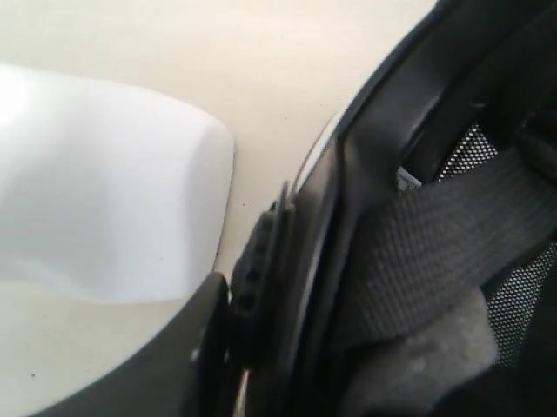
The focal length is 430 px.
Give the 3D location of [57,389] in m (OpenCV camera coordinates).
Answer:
(-0.172, 0.157, 0.340)

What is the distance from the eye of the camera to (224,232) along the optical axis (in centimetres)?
30.4

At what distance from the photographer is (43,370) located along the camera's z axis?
0.347 meters

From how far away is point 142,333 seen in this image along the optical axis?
0.318 metres

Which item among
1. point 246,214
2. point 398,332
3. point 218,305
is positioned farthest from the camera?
point 246,214

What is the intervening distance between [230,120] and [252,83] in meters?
0.031

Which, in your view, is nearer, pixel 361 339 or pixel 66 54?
pixel 361 339

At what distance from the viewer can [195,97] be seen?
325mm

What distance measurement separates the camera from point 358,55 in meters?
0.284

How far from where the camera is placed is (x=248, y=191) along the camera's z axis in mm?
301

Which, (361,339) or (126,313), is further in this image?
(126,313)

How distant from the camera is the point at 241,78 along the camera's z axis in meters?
0.314

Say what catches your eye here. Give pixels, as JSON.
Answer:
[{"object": "chin strap", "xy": [435, 244]}]

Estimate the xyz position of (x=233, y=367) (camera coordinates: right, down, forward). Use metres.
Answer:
(-0.009, 0.036, 0.087)

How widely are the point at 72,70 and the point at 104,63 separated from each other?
0.115 ft

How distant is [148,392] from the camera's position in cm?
6.4

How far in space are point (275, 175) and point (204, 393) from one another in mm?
223

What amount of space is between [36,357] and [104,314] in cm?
7.6
